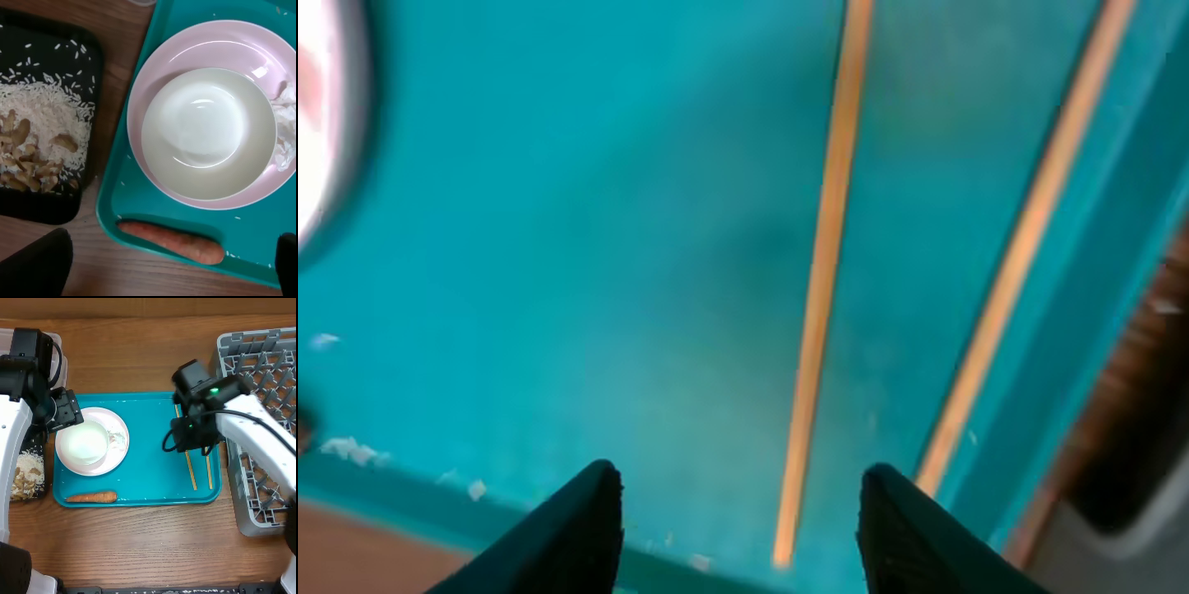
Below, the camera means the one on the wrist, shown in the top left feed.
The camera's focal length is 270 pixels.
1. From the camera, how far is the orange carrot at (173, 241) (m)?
~0.293 m.
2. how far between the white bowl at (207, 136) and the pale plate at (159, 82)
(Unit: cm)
~7.4 cm.
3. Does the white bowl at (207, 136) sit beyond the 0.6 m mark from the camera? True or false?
False.
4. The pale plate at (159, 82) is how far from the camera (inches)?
~10.2 in.
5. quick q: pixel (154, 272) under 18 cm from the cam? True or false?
False.
